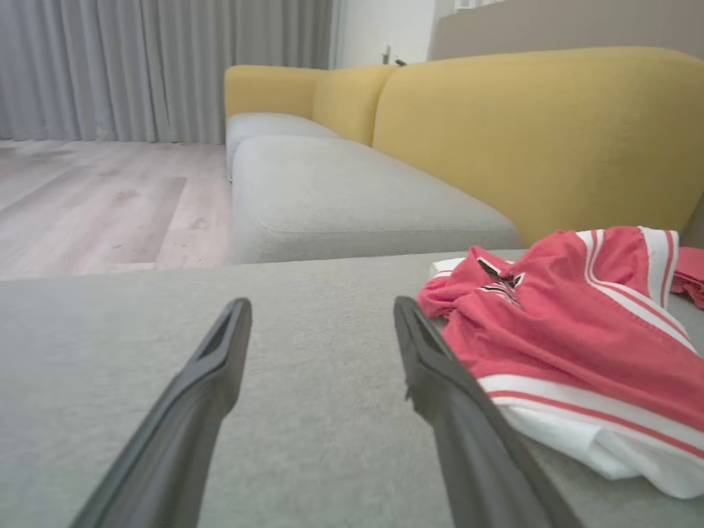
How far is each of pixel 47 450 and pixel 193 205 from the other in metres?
1.687

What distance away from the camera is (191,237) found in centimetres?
133.1

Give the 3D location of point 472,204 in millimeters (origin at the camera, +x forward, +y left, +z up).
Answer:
(813, -262, 128)

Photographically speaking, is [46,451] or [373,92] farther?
[373,92]

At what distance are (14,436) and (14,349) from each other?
0.086 m

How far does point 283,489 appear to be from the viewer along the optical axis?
160 mm

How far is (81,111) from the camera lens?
113.55 inches

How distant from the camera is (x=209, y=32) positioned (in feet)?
9.827

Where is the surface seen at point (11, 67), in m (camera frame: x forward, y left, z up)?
(2.594, 2.723, 1.595)

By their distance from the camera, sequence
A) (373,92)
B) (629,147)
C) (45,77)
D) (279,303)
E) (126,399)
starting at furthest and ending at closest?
(45,77)
(373,92)
(629,147)
(279,303)
(126,399)

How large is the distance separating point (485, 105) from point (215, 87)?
297.3cm

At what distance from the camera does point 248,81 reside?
263.6cm

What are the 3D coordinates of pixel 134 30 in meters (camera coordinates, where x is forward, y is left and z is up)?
(2.805, 1.776, 1.923)

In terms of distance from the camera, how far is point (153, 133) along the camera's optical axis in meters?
3.149

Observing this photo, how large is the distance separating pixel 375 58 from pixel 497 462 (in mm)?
2697

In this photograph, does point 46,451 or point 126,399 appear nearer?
point 46,451

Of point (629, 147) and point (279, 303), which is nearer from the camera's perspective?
point (279, 303)

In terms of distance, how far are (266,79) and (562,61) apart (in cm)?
232.7

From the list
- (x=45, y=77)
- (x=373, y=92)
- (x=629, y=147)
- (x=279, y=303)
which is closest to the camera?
(x=279, y=303)

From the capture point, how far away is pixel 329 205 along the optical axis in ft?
2.212

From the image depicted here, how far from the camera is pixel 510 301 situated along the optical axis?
0.761 feet

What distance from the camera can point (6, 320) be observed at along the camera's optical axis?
0.816 ft

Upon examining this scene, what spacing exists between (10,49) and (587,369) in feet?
13.389
